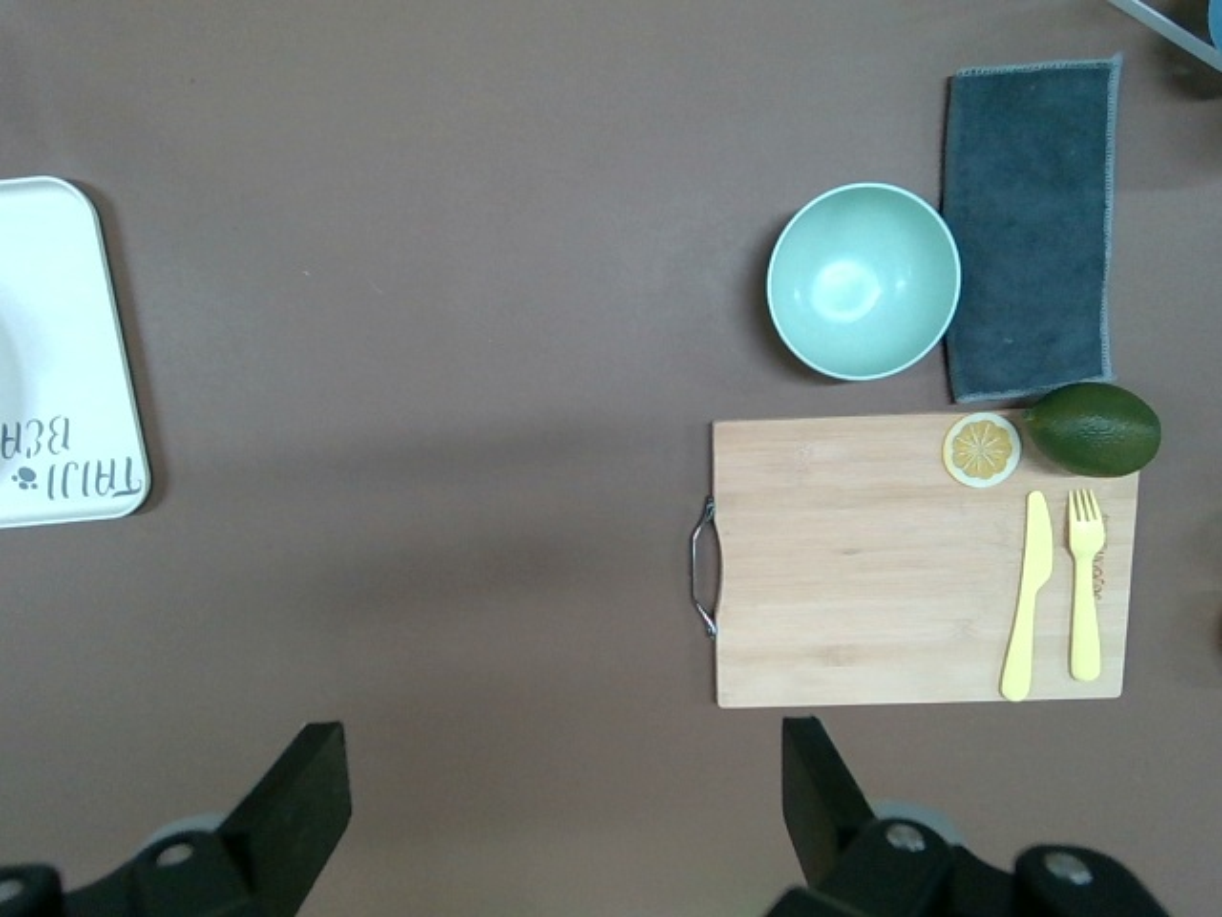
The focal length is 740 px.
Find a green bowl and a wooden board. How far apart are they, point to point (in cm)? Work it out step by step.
Green bowl: at (863, 268), depth ≈ 54.5 cm
Wooden board: at (871, 568), depth ≈ 58.5 cm
Gap in the image plane ≈ 22.8 cm
Depth gap = 58.5 - 54.5 = 4.0 cm
Distance = √(gap in the image plane² + depth gap²) = √(22.8² + 4.0²) = 23.1 cm
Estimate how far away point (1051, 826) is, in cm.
62.4
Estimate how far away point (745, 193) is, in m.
0.547
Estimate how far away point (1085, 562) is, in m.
0.578
